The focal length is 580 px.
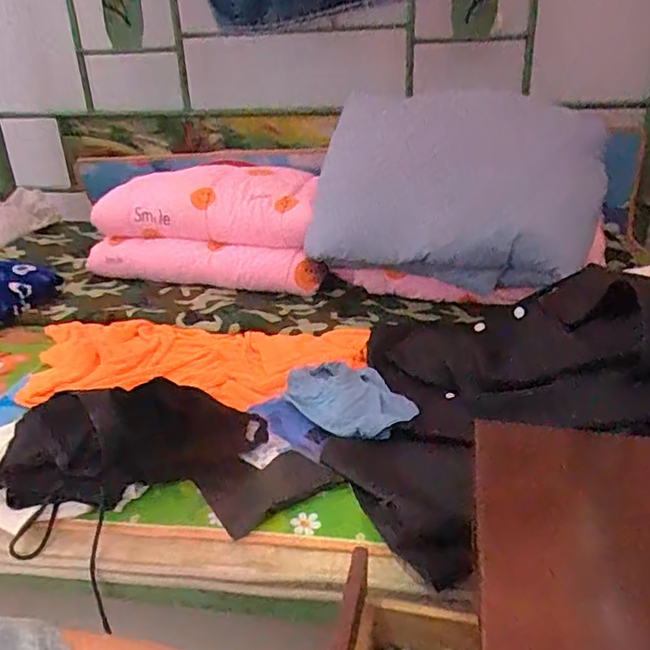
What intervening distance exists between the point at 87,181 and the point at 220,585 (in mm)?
2228

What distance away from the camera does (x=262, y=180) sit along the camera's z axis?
1.710 meters

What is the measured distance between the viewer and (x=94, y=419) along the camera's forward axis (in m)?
0.956

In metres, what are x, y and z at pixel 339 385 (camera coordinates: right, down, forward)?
(0.028, 0.115, 1.110)

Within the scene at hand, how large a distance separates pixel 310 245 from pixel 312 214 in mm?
86

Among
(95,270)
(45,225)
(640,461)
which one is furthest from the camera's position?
(45,225)

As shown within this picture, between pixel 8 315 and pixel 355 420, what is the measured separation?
3.356 feet

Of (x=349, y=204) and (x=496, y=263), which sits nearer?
(x=496, y=263)

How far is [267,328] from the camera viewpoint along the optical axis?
1.428 m

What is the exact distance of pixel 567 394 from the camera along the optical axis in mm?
885

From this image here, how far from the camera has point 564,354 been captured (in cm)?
94.1

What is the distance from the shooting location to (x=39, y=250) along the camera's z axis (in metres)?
2.177

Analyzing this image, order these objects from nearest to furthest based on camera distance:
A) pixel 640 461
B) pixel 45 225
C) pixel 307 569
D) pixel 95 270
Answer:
1. pixel 640 461
2. pixel 307 569
3. pixel 95 270
4. pixel 45 225

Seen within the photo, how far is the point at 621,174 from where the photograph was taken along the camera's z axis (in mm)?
1975

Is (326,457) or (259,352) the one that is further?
(259,352)

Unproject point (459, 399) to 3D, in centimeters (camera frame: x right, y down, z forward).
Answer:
(24.2, 13.4, 104.5)

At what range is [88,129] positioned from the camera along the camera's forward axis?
2.152 m

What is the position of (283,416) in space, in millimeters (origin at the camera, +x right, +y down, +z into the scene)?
(-74, 164, 1038)

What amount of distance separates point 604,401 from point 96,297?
1.388 m

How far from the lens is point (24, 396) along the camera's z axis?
1.157 m

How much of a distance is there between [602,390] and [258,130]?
158.6cm

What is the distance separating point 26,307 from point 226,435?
0.884 m

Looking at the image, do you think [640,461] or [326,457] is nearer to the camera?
[640,461]
